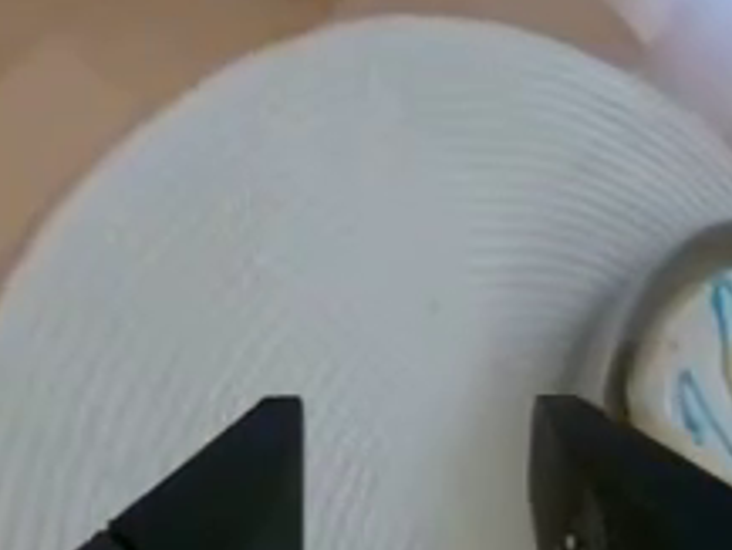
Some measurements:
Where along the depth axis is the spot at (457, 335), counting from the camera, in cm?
Approximately 31.8 centimetres
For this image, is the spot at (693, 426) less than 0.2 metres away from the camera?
No
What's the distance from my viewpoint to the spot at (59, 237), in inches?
Approximately 10.0 inches
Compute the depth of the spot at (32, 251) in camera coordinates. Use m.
Approximately 0.251 metres
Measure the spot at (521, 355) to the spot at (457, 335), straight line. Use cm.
Approximately 2.5 centimetres
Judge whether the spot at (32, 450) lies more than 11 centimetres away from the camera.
Yes
